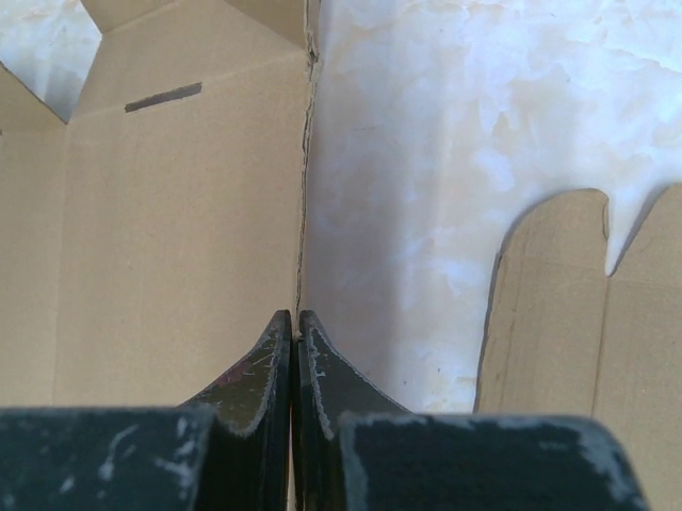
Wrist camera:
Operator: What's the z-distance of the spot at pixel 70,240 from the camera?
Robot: 0.264 m
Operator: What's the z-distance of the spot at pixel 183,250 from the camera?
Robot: 0.226 m
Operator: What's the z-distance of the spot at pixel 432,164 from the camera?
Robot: 0.250 m
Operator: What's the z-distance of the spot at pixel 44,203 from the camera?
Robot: 0.275 m
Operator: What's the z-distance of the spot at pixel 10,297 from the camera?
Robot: 0.280 m
